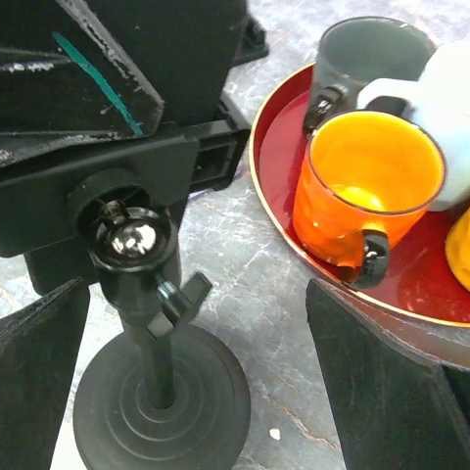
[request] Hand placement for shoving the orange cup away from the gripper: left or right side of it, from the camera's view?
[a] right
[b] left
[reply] b
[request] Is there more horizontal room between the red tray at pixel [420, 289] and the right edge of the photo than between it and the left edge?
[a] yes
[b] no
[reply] b
